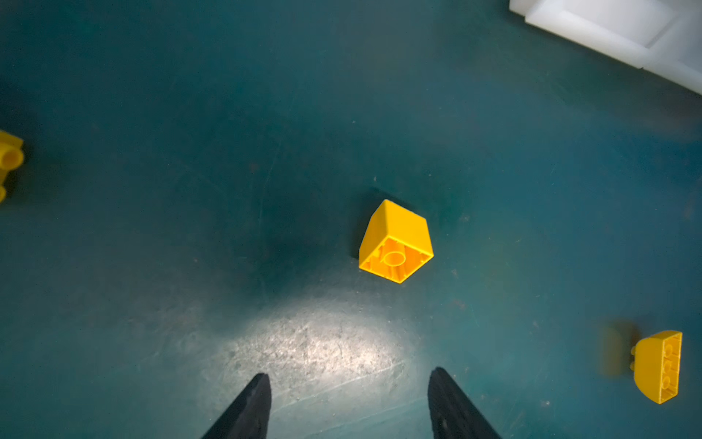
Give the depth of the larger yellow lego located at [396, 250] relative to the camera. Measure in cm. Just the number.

14.5

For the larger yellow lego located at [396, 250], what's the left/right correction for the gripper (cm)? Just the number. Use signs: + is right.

+2.8

